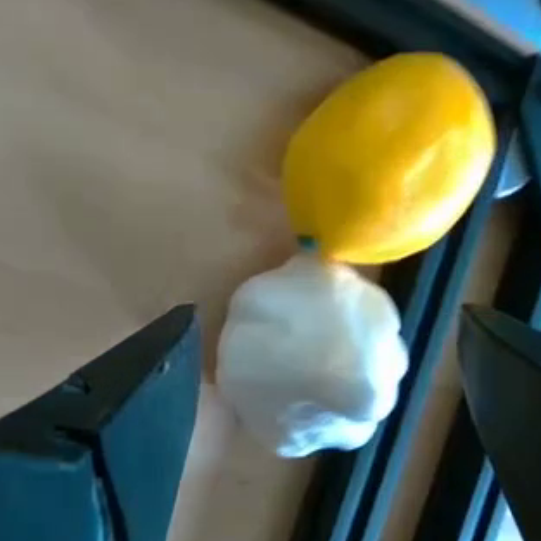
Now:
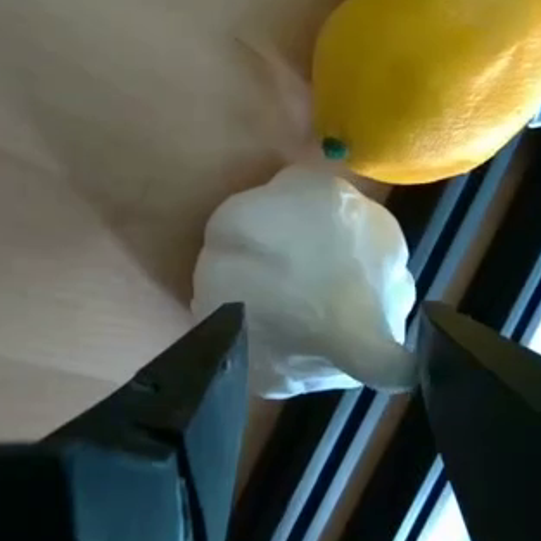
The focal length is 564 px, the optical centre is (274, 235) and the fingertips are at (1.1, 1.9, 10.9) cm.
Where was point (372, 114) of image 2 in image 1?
[330, 212]
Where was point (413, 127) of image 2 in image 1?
[363, 219]
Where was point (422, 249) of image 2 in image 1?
[413, 316]
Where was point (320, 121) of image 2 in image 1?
[292, 223]
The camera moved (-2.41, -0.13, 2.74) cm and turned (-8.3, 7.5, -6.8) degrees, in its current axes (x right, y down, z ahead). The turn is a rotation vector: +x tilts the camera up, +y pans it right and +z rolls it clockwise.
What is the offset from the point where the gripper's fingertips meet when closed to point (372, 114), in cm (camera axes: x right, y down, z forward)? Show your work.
Same point in image 1: (330, 212)
Lens distortion: small
Without the rotation = (330, 212) rotated by (8.3, -7.5, 6.8) degrees = (264, 132)
Parallax in x = 264 - 372 = -108 px
Pixels from centre = 264 - 274 = -10 px
Depth = (focal length * move right - pixels from centre * move ahead) / parallax = (564 * (-2.41) - (-10) * 2.74) / (-108) = (-1359.24 - (-27.4)) / (-108) = -1331.84 / (-108) = 12.3 cm
Right of the camera = (x - centre x) * depth / focal length = (372 - 274) * 12.3 / 564 = 2.1 cm
Down from the camera = (y - centre y) * depth / focal length = (114 - 235) * 12.3 / 564 = -2.6 cm
Offset = (right, down, depth) - fingertips = (2.1, -2.6, 12.3) - (1.1, 1.9, 10.9) = (1.0, -4.5, 1.4) cm
Would the fingertips close on that exact spot? no
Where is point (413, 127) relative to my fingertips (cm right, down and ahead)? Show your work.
Same point in image 1: (363, 219)
Lens distortion: small
Without the rotation = (363, 219) rotated by (8.3, -7.5, 6.8) degrees = (295, 143)
Parallax in x = 295 - 413 = -118 px
Pixels from centre = 295 - 274 = 21 px
Depth = (focal length * move right - pixels from centre * move ahead) / parallax = (564 * (-2.41) - 21 * 2.74) / (-118) = (-1359.24 - 57.54) / (-118) = -1416.78 / (-118) = 12.0 cm
Right of the camera = (x - centre x) * depth / focal length = (413 - 274) * 12.0 / 564 = 3.0 cm
Down from the camera = (y - centre y) * depth / focal length = (127 - 235) * 12.0 / 564 = -2.3 cm
Offset = (right, down, depth) - fingertips = (3.0, -2.3, 12.0) - (1.1, 1.9, 10.9) = (1.9, -4.2, 1.1) cm
Would the fingertips close on that exact spot? no
